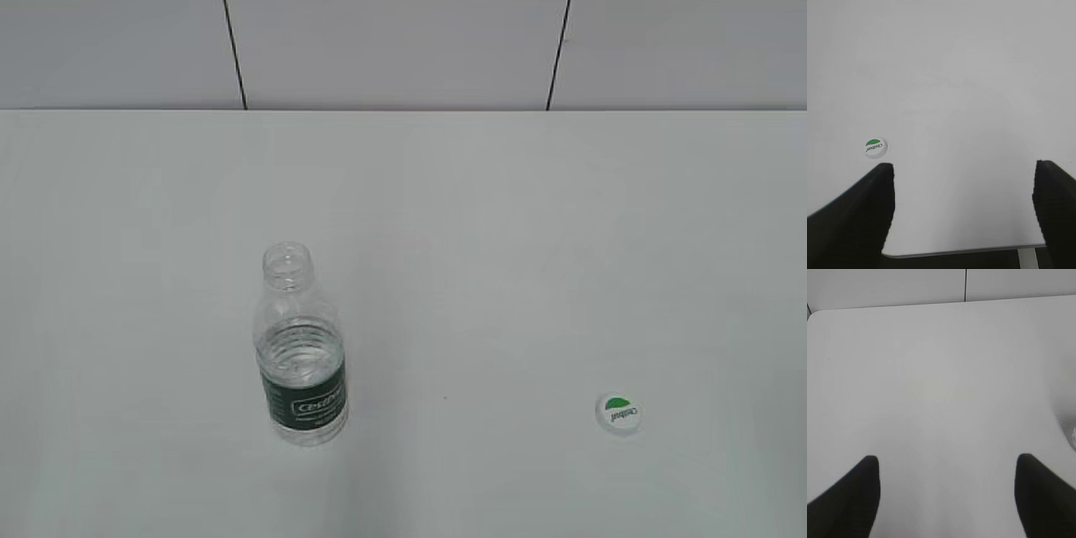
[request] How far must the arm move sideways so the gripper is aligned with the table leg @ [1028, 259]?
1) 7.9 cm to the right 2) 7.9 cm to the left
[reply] 1)
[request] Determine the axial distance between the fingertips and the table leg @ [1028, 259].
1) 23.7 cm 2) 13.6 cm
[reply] 2)
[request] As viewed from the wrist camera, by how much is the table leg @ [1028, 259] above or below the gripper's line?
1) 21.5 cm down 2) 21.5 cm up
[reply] 1)
